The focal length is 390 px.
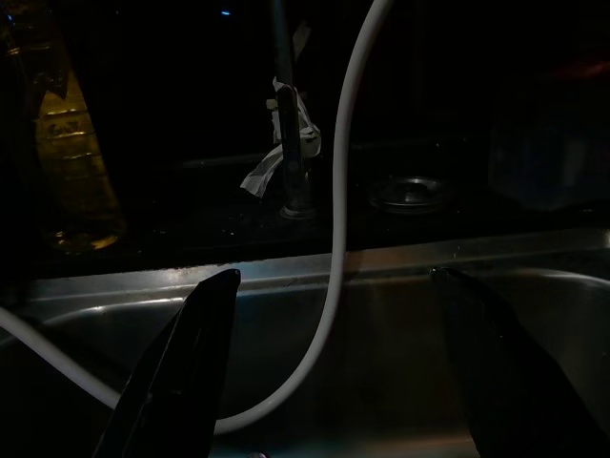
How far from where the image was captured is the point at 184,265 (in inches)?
13.25

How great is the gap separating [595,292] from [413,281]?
0.434ft

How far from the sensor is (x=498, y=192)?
1.176 ft

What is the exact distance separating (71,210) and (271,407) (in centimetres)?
25.1

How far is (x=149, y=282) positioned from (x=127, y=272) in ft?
0.093

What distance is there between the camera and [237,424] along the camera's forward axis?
12.05 inches

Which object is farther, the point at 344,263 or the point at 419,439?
the point at 419,439

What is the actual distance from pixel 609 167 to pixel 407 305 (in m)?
0.201

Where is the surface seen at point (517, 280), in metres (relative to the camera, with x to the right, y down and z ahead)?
(0.169, 0.047, 0.307)

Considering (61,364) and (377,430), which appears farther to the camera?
(377,430)

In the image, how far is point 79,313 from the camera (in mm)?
314

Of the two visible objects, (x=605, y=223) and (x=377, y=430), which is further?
(x=377, y=430)

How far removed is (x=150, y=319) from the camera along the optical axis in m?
0.322

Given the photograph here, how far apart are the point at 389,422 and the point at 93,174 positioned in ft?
1.162

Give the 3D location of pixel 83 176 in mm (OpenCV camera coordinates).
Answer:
(-197, -40, 340)

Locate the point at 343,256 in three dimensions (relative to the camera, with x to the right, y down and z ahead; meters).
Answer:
(0.030, 0.027, 0.305)

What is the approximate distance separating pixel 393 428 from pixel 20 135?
42.7 centimetres

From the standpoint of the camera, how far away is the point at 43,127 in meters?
0.326

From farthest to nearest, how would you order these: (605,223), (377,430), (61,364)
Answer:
(377,430) → (605,223) → (61,364)

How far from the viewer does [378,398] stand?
1.160ft

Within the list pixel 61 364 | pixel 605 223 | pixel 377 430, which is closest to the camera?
pixel 61 364

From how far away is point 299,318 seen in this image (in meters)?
0.328

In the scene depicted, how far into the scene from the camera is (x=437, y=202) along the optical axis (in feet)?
1.117
